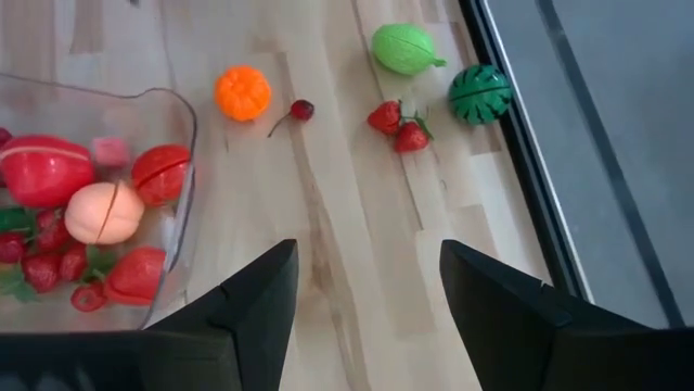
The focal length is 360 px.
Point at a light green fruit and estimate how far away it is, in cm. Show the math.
Pixel: (401, 42)
Edges: (372, 49), (434, 49)
Size in pixels = 434 - 372 = 62 px
Real size ≈ 6.5 cm
Depth = focal length · real size / size in pixels = 360 · 6.5 / 62 = 37.7 cm
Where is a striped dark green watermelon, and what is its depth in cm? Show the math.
Pixel: (480, 93)
Edges: (467, 70), (492, 121)
Size in pixels = √((492 - 467)² + (121 - 70)²) = 57 px
Real size ≈ 5.9 cm
Depth = focal length · real size / size in pixels = 360 · 5.9 / 57 = 37.3 cm
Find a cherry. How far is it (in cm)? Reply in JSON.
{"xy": [301, 108], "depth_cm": 35.2}
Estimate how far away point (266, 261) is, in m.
0.089
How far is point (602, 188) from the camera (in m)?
1.519
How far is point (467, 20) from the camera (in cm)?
43.7
